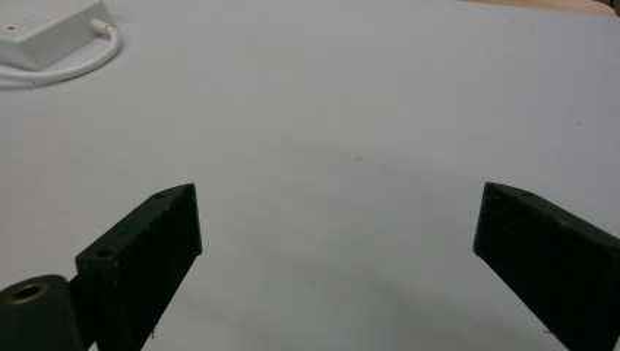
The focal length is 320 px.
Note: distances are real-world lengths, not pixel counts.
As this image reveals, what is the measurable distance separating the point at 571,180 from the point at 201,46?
27.2cm

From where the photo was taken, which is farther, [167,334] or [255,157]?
[255,157]

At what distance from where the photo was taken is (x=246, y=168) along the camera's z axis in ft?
0.574

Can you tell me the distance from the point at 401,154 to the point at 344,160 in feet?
0.105

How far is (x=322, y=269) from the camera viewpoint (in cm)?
13.6

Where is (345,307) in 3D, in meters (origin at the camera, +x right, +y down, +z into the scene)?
(0.014, 0.052, 0.125)

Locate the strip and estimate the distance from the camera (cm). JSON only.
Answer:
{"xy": [44, 34], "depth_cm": 24.8}

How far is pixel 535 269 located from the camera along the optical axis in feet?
0.246

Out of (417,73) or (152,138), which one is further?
(417,73)

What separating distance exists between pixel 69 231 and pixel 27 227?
23 millimetres

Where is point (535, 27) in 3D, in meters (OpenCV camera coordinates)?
(0.189, -0.124, 0.263)

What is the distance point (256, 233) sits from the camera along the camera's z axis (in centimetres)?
14.9

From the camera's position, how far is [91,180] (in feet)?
0.574

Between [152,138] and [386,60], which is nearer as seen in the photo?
[152,138]

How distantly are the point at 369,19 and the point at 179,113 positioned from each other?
7.37 inches

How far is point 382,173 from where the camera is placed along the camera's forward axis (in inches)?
6.63

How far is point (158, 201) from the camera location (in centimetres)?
8.0

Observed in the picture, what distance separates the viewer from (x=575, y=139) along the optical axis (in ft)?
0.584
